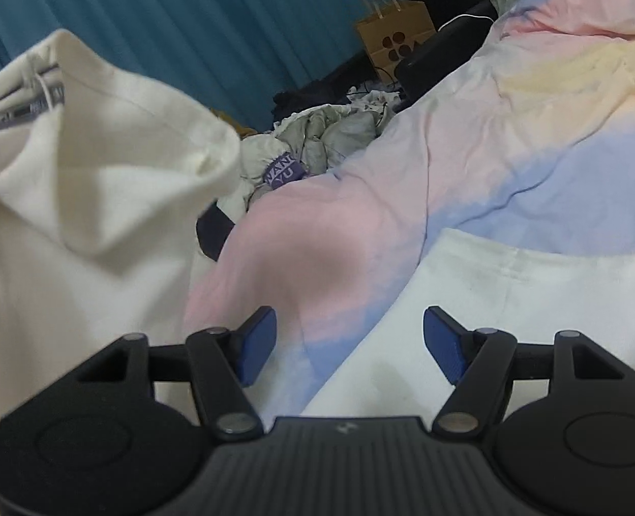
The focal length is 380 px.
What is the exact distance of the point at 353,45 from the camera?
133.7 centimetres

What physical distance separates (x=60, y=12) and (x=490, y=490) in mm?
1583

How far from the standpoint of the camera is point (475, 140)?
389 mm

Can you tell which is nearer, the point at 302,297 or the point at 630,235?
the point at 630,235

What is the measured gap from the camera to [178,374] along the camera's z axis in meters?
0.081

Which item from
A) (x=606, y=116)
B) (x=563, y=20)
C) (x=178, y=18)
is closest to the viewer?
(x=606, y=116)

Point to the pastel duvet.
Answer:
(571, 123)

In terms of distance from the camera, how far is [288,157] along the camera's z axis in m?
0.863

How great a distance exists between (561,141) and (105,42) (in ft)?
4.561

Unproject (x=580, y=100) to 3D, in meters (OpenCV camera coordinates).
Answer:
(0.274, -0.160, 0.299)

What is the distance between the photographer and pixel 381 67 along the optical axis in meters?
1.187

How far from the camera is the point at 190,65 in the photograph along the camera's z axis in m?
1.164

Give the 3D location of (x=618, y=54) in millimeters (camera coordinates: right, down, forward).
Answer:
(367, -244, 301)

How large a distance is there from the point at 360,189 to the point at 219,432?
0.406 meters

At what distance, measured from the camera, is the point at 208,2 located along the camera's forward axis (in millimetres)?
1090

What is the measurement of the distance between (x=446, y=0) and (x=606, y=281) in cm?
129.9

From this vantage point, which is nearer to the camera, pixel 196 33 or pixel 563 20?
pixel 563 20

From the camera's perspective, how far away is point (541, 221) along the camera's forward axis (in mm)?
273
